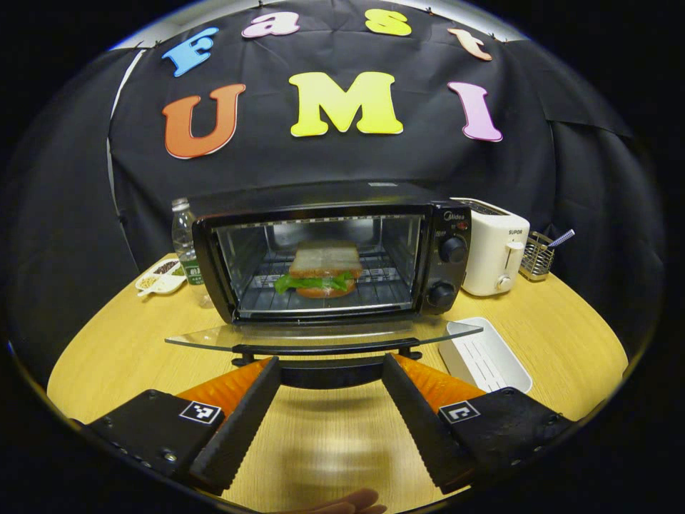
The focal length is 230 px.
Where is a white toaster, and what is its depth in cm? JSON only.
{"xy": [500, 227], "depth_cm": 27.0}
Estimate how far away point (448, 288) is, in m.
0.261
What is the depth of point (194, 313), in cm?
34.1
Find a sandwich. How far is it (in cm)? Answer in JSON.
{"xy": [326, 268], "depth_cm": 30.0}
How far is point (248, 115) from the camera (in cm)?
50.4
